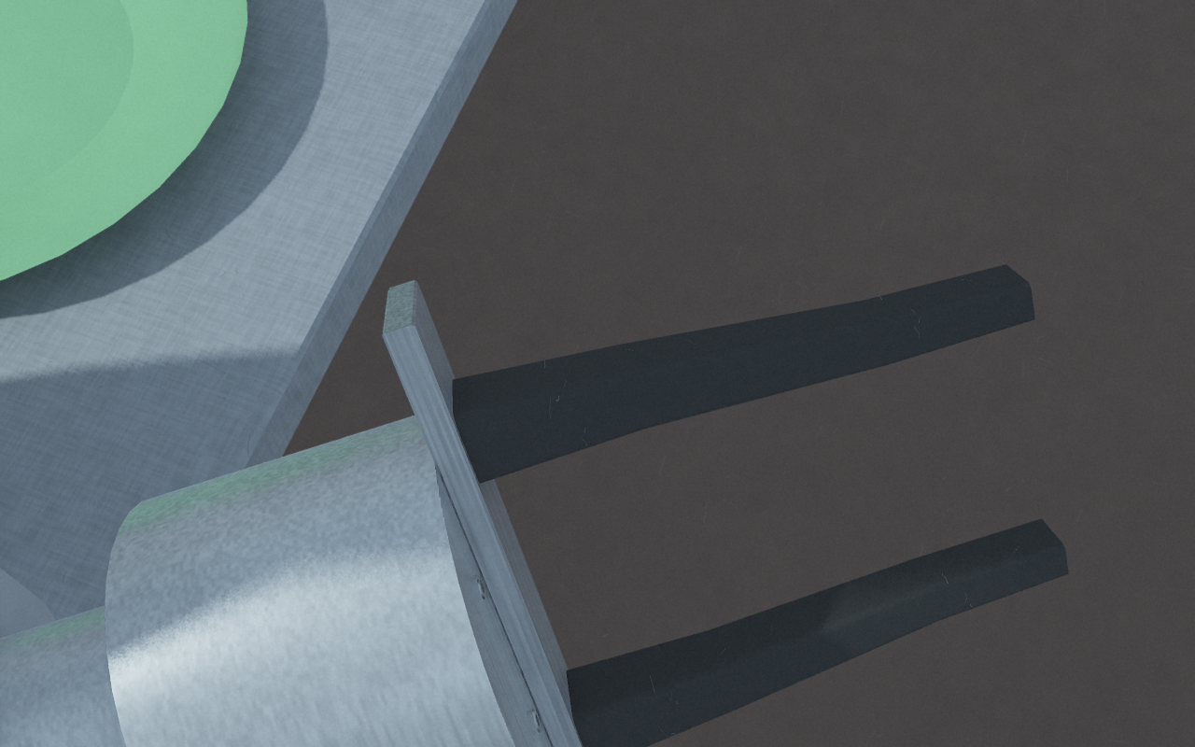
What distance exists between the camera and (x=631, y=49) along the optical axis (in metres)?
1.68

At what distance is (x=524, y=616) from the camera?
234 millimetres

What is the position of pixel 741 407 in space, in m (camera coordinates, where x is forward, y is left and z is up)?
(1.433, -0.175, -0.041)

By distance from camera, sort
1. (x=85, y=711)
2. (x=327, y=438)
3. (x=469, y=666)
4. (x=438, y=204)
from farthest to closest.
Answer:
(x=438, y=204)
(x=327, y=438)
(x=85, y=711)
(x=469, y=666)

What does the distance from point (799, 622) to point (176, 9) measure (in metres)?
0.37

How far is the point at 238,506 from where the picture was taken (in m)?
0.22

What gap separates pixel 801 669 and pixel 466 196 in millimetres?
1361

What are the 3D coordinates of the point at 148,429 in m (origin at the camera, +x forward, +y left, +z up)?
(0.412, 0.157, -0.020)

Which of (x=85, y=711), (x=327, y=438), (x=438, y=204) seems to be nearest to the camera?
(x=85, y=711)

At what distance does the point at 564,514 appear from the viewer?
1.37 m

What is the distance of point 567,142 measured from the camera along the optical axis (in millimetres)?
1603

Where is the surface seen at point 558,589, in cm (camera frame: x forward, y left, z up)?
(133.2, 4.4, -24.4)

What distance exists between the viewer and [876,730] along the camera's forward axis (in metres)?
1.27

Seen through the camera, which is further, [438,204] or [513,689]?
[438,204]

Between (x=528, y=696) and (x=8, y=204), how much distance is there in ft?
1.04

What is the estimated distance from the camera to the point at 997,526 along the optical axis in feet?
4.50

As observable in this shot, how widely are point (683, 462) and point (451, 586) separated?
3.952 feet

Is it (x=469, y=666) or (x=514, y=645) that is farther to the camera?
(x=514, y=645)

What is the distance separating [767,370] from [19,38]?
1.307ft

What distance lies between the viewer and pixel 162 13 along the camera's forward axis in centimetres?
48.3

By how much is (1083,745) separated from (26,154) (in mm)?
1197

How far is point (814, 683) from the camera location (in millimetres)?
1289
